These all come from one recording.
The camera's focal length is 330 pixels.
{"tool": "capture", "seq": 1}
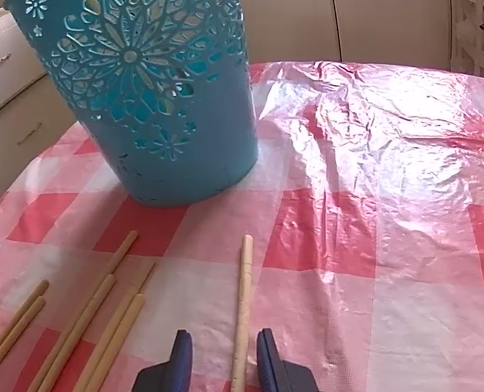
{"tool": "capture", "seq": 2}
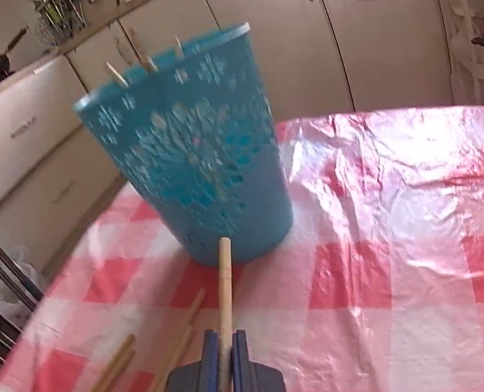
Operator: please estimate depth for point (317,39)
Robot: ~100.0 cm
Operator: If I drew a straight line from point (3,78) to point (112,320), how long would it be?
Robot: ~156.2 cm
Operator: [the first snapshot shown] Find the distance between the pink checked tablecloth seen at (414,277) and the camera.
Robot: ~13.1 cm
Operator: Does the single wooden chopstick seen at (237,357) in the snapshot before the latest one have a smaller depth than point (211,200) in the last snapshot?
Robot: yes
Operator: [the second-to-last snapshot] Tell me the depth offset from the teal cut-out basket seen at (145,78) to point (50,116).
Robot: ~108.4 cm
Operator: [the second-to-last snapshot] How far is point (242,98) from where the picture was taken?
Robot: ~18.8 cm
